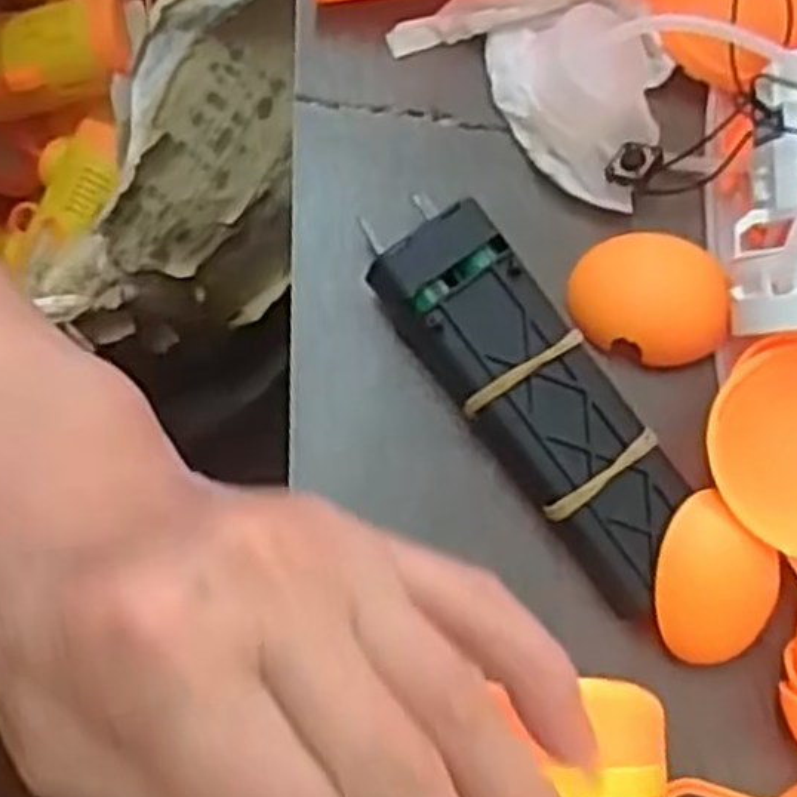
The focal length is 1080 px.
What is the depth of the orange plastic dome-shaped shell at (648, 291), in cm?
28.6
